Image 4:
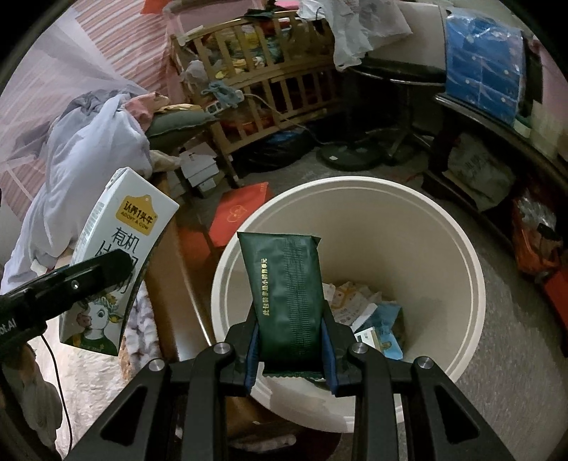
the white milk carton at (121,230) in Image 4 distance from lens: 101 millimeters
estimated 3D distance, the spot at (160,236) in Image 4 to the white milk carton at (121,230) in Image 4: 30 millimeters
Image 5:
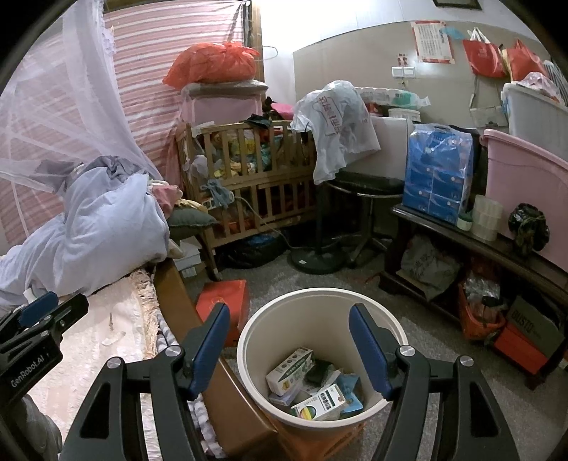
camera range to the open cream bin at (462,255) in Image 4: 170 millimeters
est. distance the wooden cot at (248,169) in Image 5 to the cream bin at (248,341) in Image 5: 942 millimeters
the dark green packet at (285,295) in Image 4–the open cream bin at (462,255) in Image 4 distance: 192 millimeters
